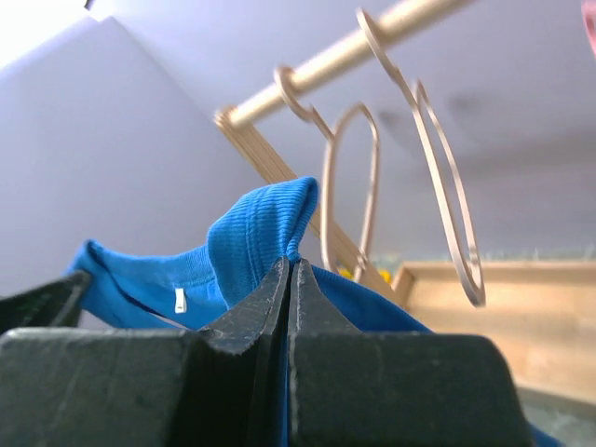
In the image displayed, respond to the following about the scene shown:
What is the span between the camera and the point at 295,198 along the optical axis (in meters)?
0.155

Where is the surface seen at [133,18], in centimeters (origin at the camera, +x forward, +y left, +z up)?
(83.4, 39.5, 46.8)

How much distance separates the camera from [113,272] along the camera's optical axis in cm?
30.7

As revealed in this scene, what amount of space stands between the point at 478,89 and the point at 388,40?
30.4 cm

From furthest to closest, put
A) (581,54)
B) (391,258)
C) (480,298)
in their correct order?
(391,258)
(581,54)
(480,298)

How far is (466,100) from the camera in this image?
0.596 metres

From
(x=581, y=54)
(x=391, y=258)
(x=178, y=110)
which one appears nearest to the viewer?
(x=581, y=54)

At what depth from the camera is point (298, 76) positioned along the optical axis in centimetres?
43.9

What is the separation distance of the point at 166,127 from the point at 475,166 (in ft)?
2.289

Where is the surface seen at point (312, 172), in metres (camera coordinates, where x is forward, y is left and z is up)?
(0.920, -0.018, 0.122)

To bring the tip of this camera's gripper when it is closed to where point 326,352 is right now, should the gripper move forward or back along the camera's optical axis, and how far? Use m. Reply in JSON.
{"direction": "back", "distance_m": 0.117}

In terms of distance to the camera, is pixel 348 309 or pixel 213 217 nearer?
pixel 348 309

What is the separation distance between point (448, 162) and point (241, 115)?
399 mm

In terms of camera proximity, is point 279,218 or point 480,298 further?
point 480,298

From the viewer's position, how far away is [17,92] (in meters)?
0.706

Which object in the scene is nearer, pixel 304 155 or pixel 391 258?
pixel 304 155

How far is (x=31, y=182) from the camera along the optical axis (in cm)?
69.7

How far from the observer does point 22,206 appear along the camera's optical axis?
2.240ft

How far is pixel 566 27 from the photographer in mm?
465

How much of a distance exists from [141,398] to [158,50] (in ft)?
3.275

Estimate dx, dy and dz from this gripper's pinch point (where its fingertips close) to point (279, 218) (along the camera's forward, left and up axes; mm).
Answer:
(4, 5, 20)

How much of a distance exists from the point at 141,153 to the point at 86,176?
0.424 feet

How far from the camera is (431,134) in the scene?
0.672 metres

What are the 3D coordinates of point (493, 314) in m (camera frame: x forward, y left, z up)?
(0.689, -0.357, -0.176)

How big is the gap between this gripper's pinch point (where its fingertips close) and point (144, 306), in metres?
0.203

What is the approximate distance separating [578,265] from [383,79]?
456 mm

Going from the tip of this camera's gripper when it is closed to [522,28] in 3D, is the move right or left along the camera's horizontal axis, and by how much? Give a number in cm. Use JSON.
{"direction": "right", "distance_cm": 29.8}
